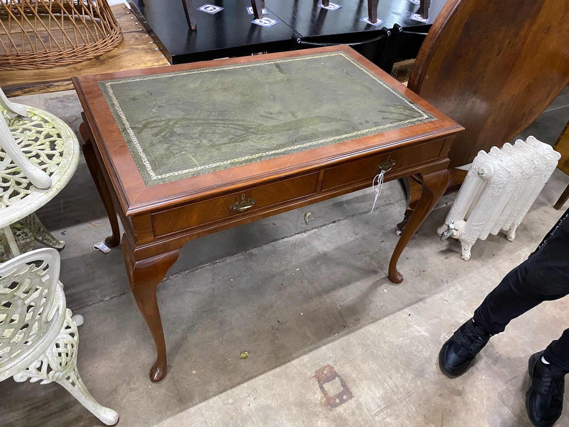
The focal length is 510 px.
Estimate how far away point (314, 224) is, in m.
2.36
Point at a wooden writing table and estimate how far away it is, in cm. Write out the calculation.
Location: (247, 148)
Edges: (93, 177), (451, 120)
Span in the image = sqrt((451 - 93)**2 + (177 - 120)**2) = 363 px
Real span ~ 105.5 cm
Depth = focal length * real span / span in the image = 510 * 105.5 / 363 = 148.2 cm
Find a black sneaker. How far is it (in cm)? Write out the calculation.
Location: (462, 348)
Edges: (443, 371), (480, 327)
Span in the image = sqrt((480 - 443)**2 + (371 - 327)**2) = 57 px
Real span ~ 20.5 cm
Depth = focal length * real span / span in the image = 510 * 20.5 / 57 = 183.4 cm
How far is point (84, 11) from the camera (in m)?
1.98
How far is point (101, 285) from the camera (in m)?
1.97
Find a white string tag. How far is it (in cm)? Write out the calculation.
Location: (378, 186)
Edges: (372, 211), (381, 170)
Span in the image = sqrt((381 - 372)**2 + (211 - 170)**2) = 42 px
Real span ~ 13.0 cm
Depth = focal length * real span / span in the image = 510 * 13.0 / 42 = 157.9 cm
